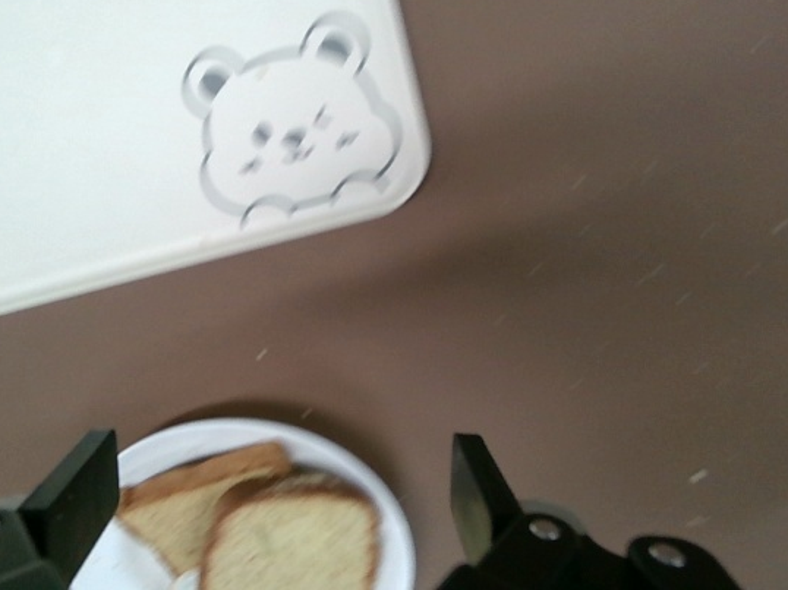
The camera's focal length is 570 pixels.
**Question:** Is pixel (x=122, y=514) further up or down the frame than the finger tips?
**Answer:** down

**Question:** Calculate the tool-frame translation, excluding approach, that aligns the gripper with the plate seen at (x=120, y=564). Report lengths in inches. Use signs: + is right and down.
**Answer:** -4.9, 7.1

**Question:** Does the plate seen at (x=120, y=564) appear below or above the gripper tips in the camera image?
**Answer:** below

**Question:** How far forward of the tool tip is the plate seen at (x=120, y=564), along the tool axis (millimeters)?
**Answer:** 193

